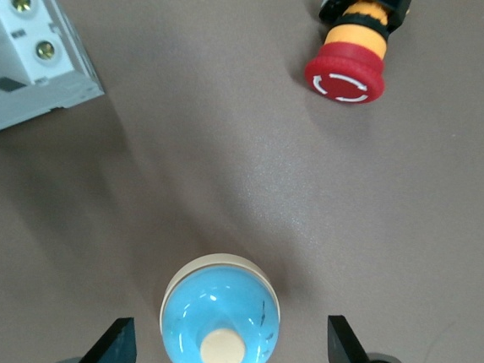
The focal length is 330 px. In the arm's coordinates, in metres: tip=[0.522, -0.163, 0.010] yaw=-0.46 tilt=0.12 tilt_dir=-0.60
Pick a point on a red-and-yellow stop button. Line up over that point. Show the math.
Red-and-yellow stop button: at (349, 73)
Spot straight below the gripper: (231, 322)
Gap right in the image ≈ 0.053 m
Gap up in the image ≈ 0.118 m
Image right, in the arm's axes = (cos(yaw), sin(yaw)) = (cos(-0.46), sin(-0.46)) = (0.896, -0.444)
Image up, in the arm's axes = (-sin(yaw), cos(yaw)) = (0.444, 0.896)
Move = gap right × image right + gap up × image up = 0.053 × (0.896, -0.444) + 0.118 × (0.444, 0.896) = (0.100, 0.082) m
Goal = tip + move = (0.522, -0.163) + (0.100, 0.082) = (0.622, -0.081) m
Length of the move = √(0.100² + 0.082²) = 0.129 m
Lined up to begin with (within 0.02 m)? 0.129 ≥ 0.02, so no
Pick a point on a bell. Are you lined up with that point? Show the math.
Bell: at (220, 332)
Spot straight below the gripper: (231, 322)
Gap right in the image ≈ -0.005 m
Gap up in the image ≈ 0.006 m (measured in the arm's xy plane; from this camera angle, the point appears below the landing spot)
Image right, in the arm's axes = (cos(yaw), sin(yaw)) = (cos(-0.46), sin(-0.46)) = (0.896, -0.444)
Image up, in the arm's axes = (-sin(yaw), cos(yaw)) = (0.444, 0.896)
Move = gap right × image right + gap up × image up = -0.005 × (0.896, -0.444) + 0.006 × (0.444, 0.896) = (-0.002, 0.008) m
Goal = tip + move = (0.522, -0.163) + (-0.002, 0.008) = (0.520, -0.155) m
Length of the move = √((-0.002)² + 0.008²) = 0.008 m
Lined up (within 0.02 m)? 0.008 < 0.02, so yes
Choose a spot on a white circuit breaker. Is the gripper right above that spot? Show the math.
White circuit breaker: at (30, 67)
Spot straight below the gripper: (231, 322)
Gap right in the image ≈ -0.072 m
Gap up in the image ≈ 0.115 m
Image right, in the arm's axes = (cos(yaw), sin(yaw)) = (cos(-0.46), sin(-0.46)) = (0.896, -0.444)
Image up, in the arm's axes = (-sin(yaw), cos(yaw)) = (0.444, 0.896)
Move = gap right × image right + gap up × image up = -0.072 × (0.896, -0.444) + 0.115 × (0.444, 0.896) = (-0.013, 0.135) m
Goal = tip + move = (0.522, -0.163) + (-0.013, 0.135) = (0.509, -0.028) m
Length of the move = √((-0.013)² + 0.135²) = 0.136 m
Lined up (within 0.02 m)? 0.136 ≥ 0.02, so no
